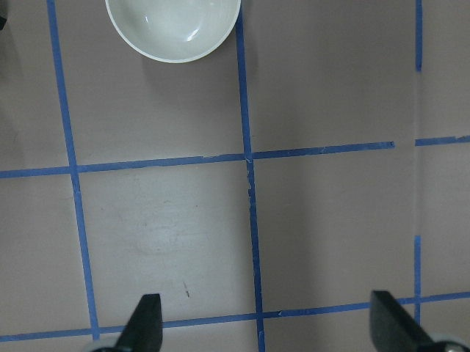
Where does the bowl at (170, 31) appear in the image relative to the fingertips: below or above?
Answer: above
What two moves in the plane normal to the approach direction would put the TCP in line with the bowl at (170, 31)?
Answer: left: 0.102 metres, then up: 0.215 metres
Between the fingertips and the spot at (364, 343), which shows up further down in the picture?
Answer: the spot at (364, 343)
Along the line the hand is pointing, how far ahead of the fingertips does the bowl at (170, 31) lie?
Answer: 0.311 metres
